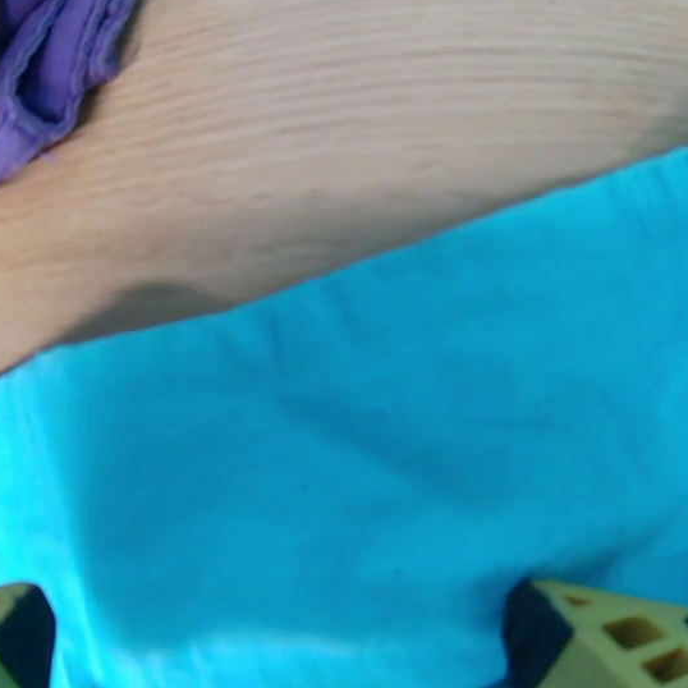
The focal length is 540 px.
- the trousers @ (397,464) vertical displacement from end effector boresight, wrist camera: up: 0.02 metres
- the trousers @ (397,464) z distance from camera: 0.10 metres
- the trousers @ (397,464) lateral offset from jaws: right: 0.02 metres
